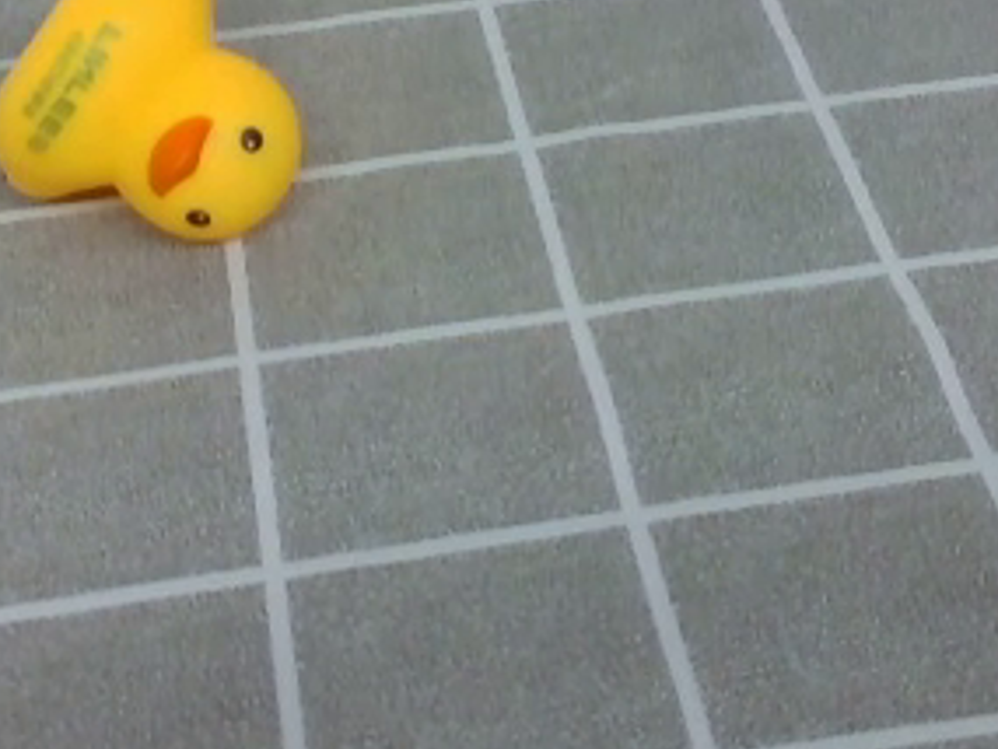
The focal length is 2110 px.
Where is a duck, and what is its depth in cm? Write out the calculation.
Location: (124, 99)
Opposite edges: (46, 22), (288, 184)
Span in pixels = √((288 − 46)² + (184 − 22)²) = 291 px
Physical span ≈ 4.4 cm
Distance from the camera = focal length × physical span ÷ span in pixels = 2110 × 4.4 ÷ 291 = 31.9 cm
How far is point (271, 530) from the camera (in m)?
0.290
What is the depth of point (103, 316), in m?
0.323
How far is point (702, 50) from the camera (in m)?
0.365
